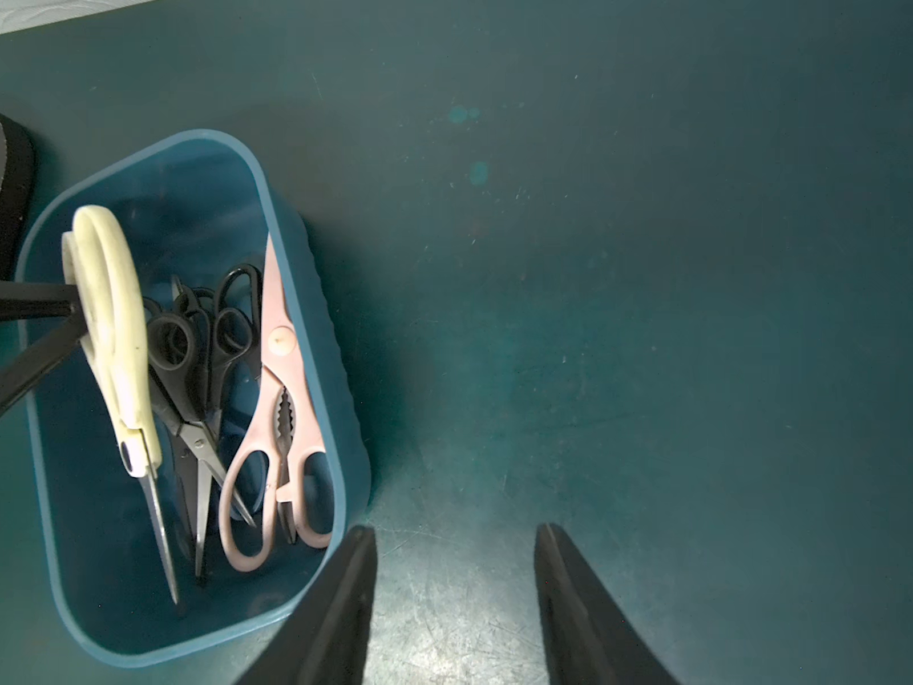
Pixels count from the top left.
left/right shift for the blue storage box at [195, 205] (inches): left 6.6
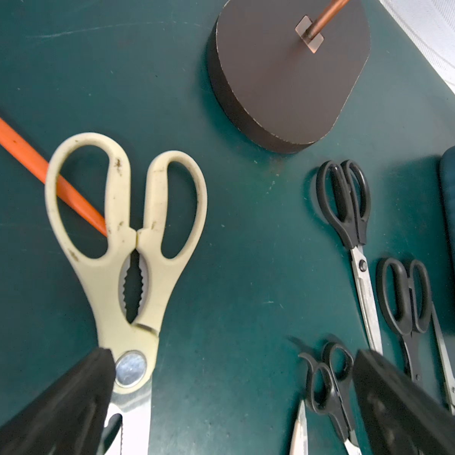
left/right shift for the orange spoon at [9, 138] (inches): left 4.2
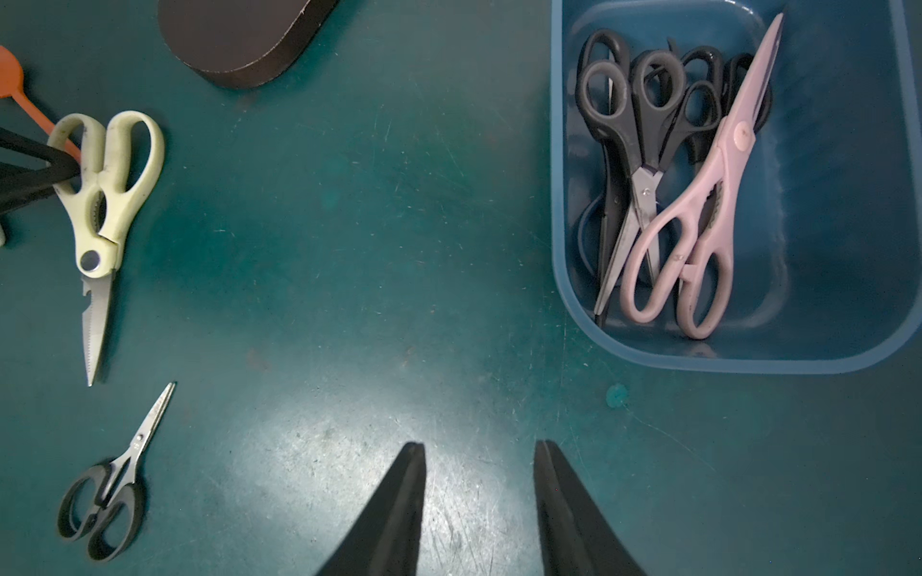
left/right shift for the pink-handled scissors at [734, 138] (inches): right 6.3
